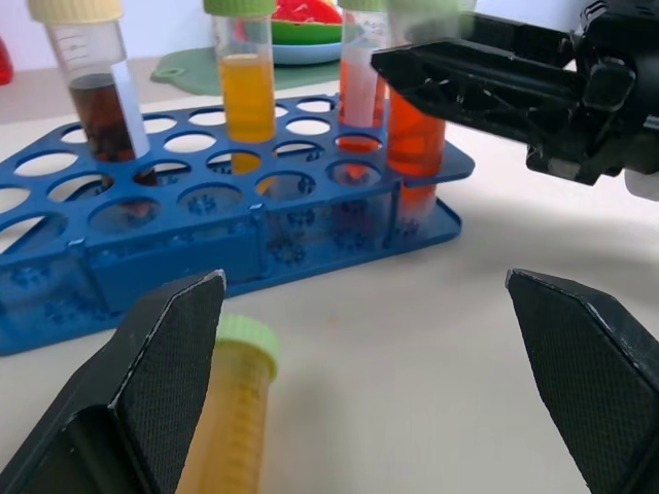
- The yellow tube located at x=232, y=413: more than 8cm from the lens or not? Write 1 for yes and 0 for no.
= 1
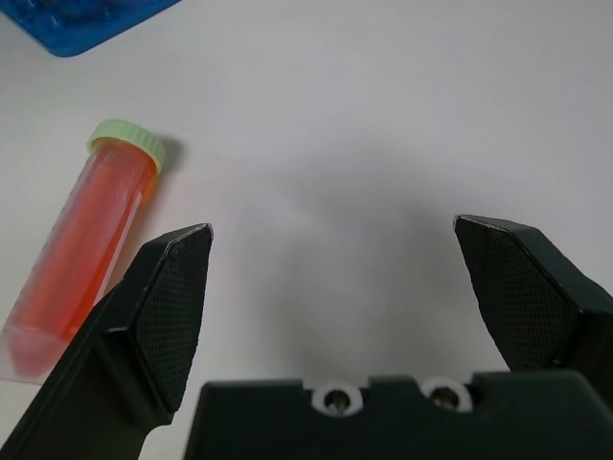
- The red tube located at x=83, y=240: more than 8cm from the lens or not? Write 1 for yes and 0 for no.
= 1
